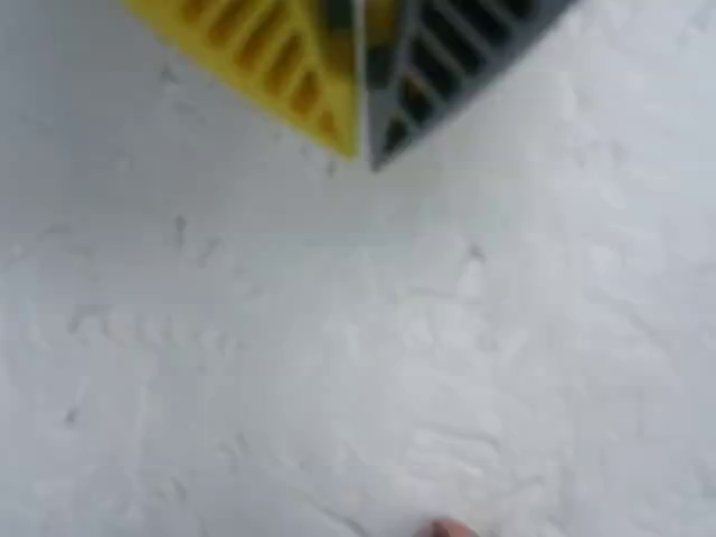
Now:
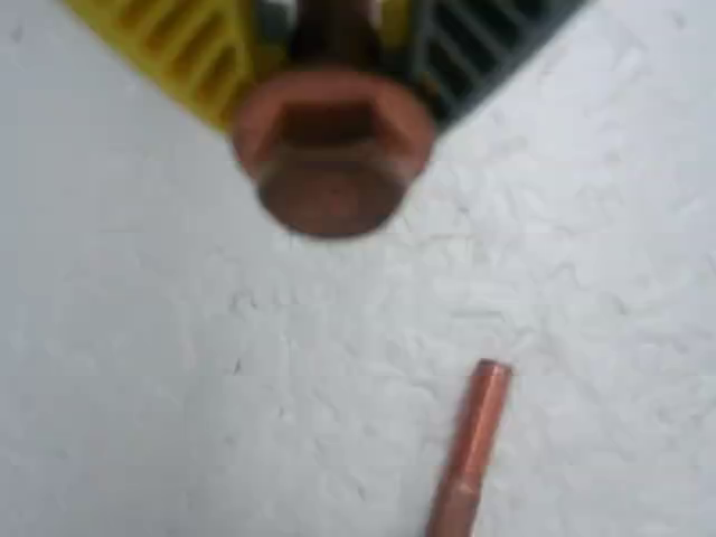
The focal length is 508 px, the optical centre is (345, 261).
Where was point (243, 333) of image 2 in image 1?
[179, 274]
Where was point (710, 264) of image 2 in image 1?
out of view
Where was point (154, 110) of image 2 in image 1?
out of view
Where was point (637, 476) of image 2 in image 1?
out of view
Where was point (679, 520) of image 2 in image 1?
out of view
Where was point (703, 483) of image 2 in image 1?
out of view
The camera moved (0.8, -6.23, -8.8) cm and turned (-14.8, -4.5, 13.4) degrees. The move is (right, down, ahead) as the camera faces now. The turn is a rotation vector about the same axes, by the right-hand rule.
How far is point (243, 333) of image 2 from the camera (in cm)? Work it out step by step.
Match in image 1: (179, 274)
Lens distortion: small
Without the rotation = (179, 274) rotated by (14.8, 4.5, -13.4) degrees = (212, 177)
Parallax in y = 177 - 333 = -156 px
Pixels from centre = 177 - 261 = -84 px
Depth = (focal length * move down - pixels from centre * move ahead) / parallax = (508 * (-6.23) - (-84) * (-8.8)) / (-156) = (-3164.84 - 739.2) / (-156) = -3904.04 / (-156) = 25.0 cm
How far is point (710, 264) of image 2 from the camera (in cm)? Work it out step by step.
Match in image 1: out of view, so can't triangulate
Estimated depth ~ 24.0 cm
